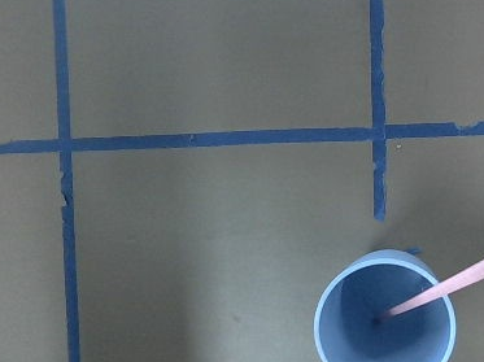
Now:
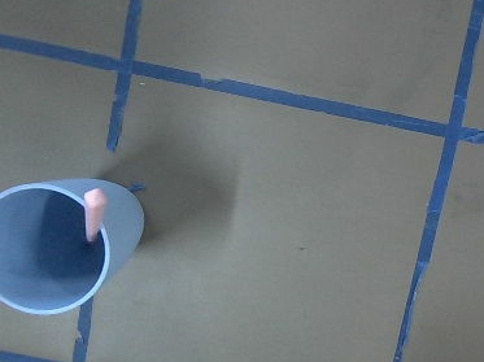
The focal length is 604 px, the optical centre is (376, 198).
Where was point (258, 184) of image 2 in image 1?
out of view
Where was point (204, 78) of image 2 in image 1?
[459, 126]
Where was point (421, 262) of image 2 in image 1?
out of view
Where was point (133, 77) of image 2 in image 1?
[388, 142]
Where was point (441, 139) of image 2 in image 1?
out of view
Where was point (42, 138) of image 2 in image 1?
[309, 223]
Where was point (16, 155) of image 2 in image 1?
[287, 245]
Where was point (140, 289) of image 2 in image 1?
hidden
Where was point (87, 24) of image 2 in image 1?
[334, 100]
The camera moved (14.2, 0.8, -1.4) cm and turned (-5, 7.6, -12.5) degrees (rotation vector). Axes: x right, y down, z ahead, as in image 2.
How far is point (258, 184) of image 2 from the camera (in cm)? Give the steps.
In image 1: out of view, so can't triangulate
Estimated depth: about 45.2 cm
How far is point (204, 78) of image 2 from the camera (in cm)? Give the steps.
In image 1: (459, 126)
Lens distortion: small
With the camera's turn undone = (459, 126) rotated by (5, -7.6, 12.5) degrees = (399, 84)
Disparity in x = 399 - 204 = 195 px
Pixels from centre = 399 - 376 = 23 px
Depth = (focal length * move right - pixels from centre * move ahead) / disparity = (604 * 14.2 - 23 * (-1.4)) / 195 = (8576.8 - (-32.2)) / 195 = 8609 / 195 = 44.1 cm
